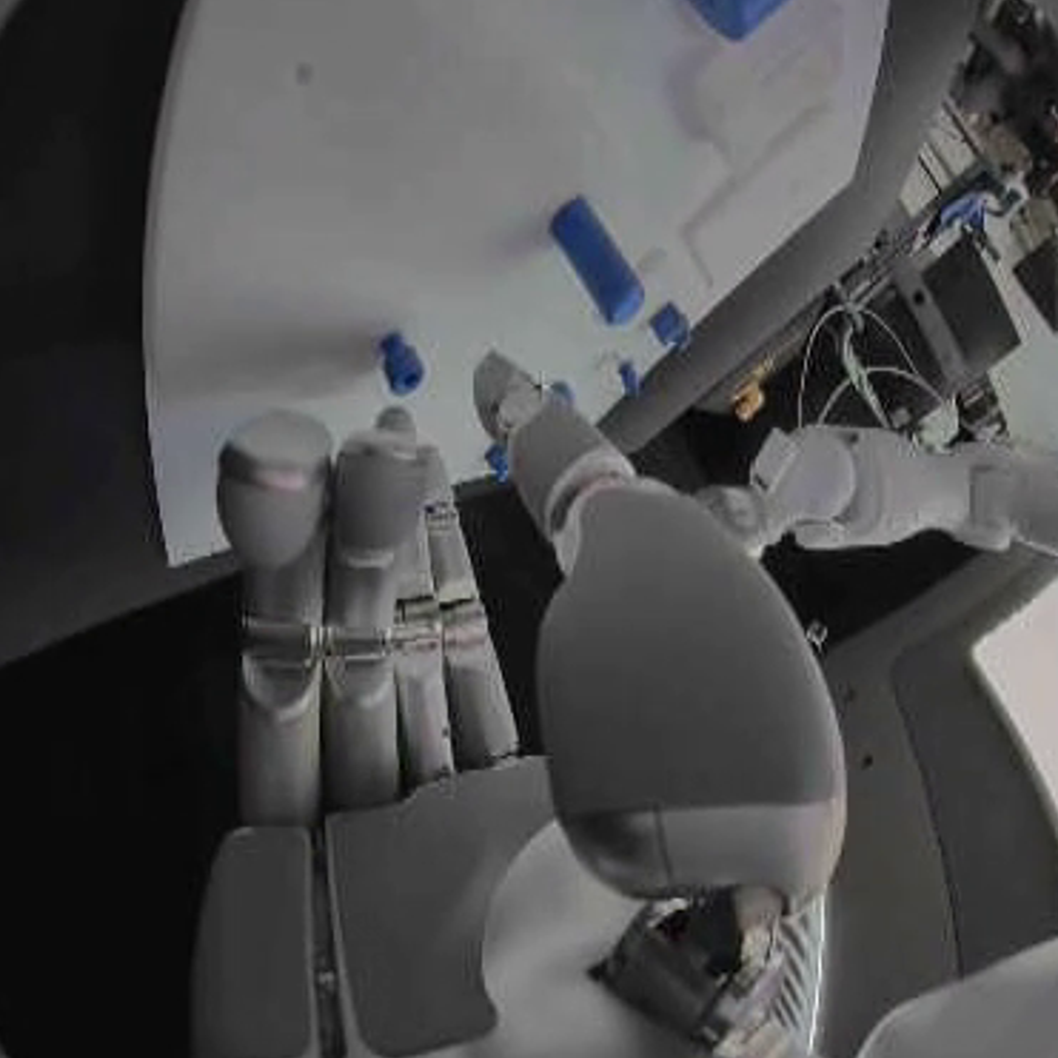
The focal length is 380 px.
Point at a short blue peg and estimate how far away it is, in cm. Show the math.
Pixel: (597, 260)
Opposite edges: (563, 207), (633, 318)
Span in pixels = sqrt((633 - 563)^2 + (318 - 207)^2) = 131 px
True span: about 4.1 cm
Distance = focal length * true span / span in pixels = 380 * 4.1 / 131 = 11.9 cm
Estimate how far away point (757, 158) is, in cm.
14.1
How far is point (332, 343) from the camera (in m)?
0.117
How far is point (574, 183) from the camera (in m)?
0.117
